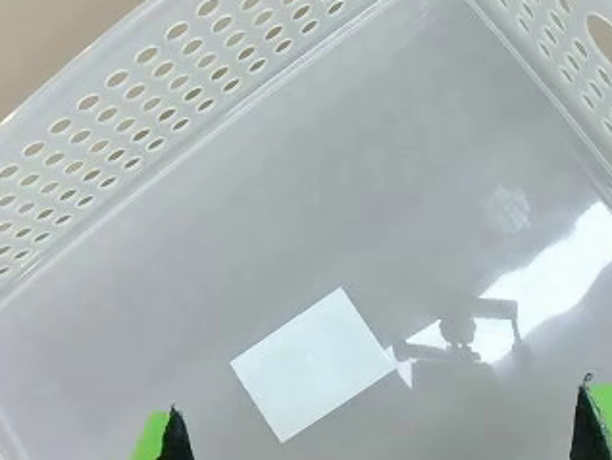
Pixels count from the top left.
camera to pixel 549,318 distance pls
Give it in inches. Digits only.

9.1

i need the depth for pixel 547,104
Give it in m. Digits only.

0.238

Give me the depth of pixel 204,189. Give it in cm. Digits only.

26.2

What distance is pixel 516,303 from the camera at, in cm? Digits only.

23.4

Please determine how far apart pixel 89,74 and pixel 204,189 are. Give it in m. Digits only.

0.073

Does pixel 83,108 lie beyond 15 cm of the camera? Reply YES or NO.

YES.

